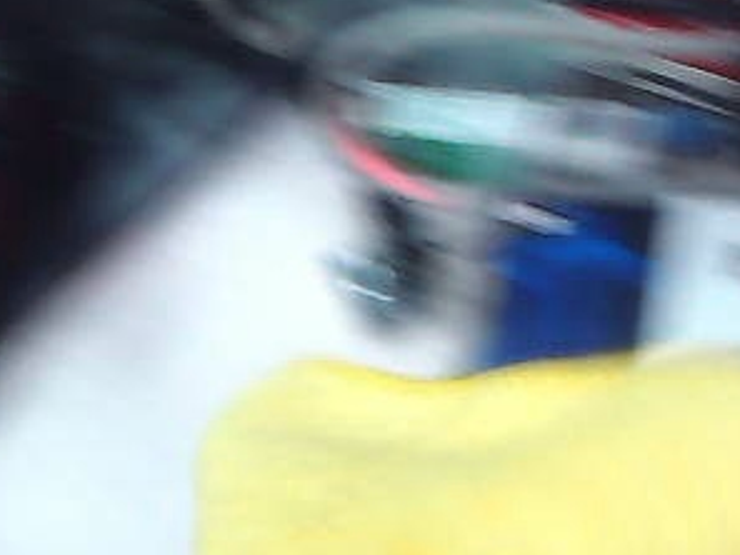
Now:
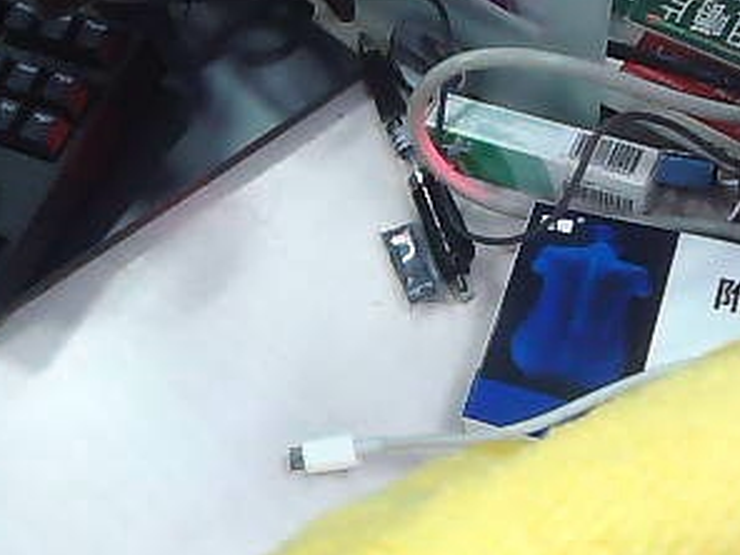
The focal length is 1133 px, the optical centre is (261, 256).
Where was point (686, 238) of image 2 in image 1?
[687, 208]
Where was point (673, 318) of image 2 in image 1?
[685, 307]
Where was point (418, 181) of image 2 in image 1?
[364, 193]
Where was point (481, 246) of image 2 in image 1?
[440, 256]
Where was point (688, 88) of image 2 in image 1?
[659, 26]
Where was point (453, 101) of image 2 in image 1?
[384, 91]
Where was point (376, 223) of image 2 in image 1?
[321, 249]
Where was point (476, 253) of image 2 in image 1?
[440, 266]
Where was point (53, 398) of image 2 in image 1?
out of view
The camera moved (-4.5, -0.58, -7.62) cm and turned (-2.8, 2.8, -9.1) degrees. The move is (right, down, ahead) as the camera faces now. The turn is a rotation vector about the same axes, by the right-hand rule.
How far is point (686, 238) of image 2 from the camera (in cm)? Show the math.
In image 1: (687, 208)
Lens distortion: small
With the camera's turn undone = (687, 208) rotated by (2.8, -2.8, 9.1) degrees = (632, 217)
Parallax in x = 632 - 686 = -54 px
Pixels from centre = 632 - 261 = 371 px
Depth = (focal length * move right - pixels from centre * move ahead) / parallax = (1133 * (-4.5) - 371 * (-7.62)) / (-54) = (-5098.5 - (-2827.02)) / (-54) = -2271.48 / (-54) = 42.1 cm
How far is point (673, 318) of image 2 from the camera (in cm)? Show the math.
In image 1: (685, 307)
Lens distortion: small
With the camera's turn undone = (685, 307) rotated by (2.8, -2.8, 9.1) degrees = (614, 312)
Parallax in x = 614 - 673 = -59 px
Pixels from centre = 614 - 261 = 353 px
Depth = (focal length * move right - pixels from centre * move ahead) / parallax = (1133 * (-4.5) - 353 * (-7.62)) / (-59) = (-5098.5 - (-2689.86)) / (-59) = -2408.64 / (-59) = 40.8 cm
